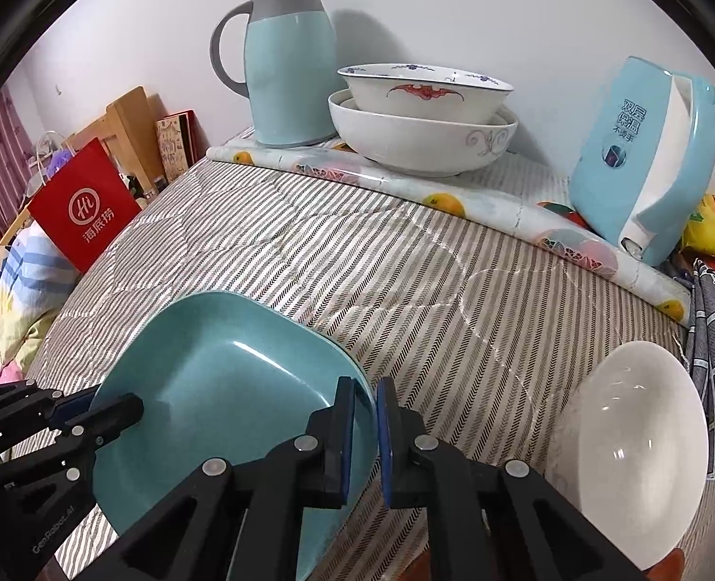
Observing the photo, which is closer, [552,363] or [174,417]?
[174,417]

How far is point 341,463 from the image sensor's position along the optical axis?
2.73 inches

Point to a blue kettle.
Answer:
[646,162]

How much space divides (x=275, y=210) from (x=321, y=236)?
0.216ft

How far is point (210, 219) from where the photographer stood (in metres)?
0.28

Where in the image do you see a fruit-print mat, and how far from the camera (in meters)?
(454,195), 0.231 meters

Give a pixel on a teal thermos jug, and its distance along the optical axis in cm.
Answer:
[287, 70], 26.6 cm

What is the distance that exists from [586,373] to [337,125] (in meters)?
0.30

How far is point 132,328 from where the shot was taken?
7.92 inches

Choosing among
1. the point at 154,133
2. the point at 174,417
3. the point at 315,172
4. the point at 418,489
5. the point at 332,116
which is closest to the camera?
the point at 418,489

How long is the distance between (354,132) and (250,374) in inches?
8.38

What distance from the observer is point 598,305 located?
0.18 meters

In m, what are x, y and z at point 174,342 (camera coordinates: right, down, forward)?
(-0.109, 0.029, 0.148)

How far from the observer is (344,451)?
74mm

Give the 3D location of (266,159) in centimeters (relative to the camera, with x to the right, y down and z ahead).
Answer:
(-10.5, -15.4, 30.7)

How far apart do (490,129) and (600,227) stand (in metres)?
0.15

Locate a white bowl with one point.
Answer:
[631, 435]

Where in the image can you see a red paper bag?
(84,210)

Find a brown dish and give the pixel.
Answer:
(664,573)

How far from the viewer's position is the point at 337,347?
0.437 feet

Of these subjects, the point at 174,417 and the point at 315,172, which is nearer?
the point at 174,417

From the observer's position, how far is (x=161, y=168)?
666mm

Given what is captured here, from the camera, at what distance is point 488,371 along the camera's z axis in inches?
6.41
